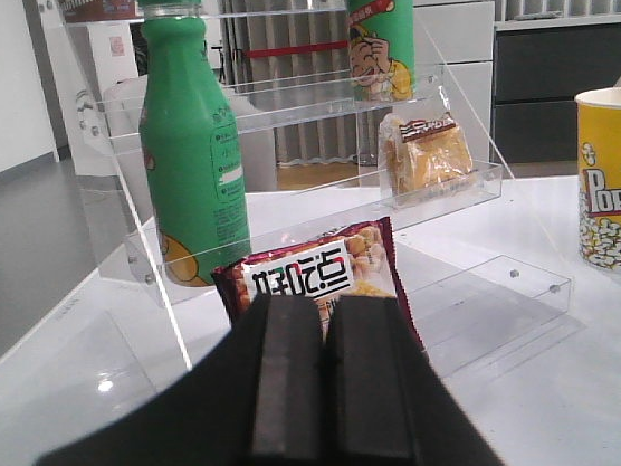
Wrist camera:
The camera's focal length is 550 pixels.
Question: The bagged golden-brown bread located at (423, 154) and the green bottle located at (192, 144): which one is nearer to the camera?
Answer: green bottle

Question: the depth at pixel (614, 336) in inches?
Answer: 18.3

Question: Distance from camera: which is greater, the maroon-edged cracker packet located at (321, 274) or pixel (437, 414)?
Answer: maroon-edged cracker packet located at (321, 274)

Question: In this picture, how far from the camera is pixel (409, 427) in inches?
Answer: 3.0

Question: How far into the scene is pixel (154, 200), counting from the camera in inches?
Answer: 15.5

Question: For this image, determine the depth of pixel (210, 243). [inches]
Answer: 15.1

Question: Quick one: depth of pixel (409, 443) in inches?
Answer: 2.9

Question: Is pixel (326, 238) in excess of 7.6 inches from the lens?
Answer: yes

